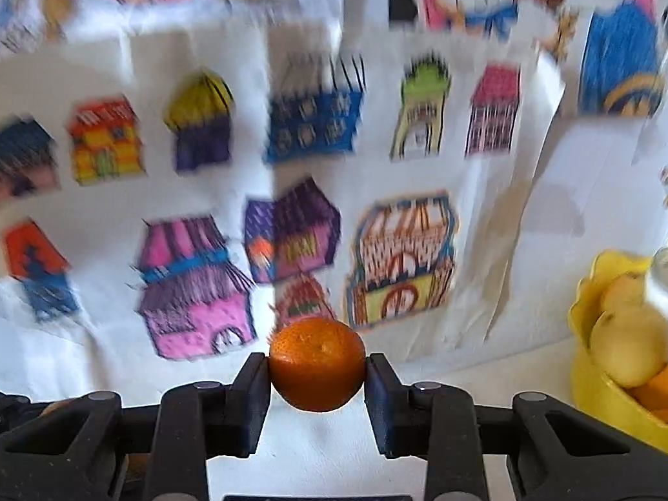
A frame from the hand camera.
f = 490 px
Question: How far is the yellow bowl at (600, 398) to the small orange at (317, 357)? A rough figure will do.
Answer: 27 cm

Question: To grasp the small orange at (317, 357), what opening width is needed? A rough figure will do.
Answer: 3 cm

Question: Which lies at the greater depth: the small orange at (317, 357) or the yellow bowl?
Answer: the yellow bowl

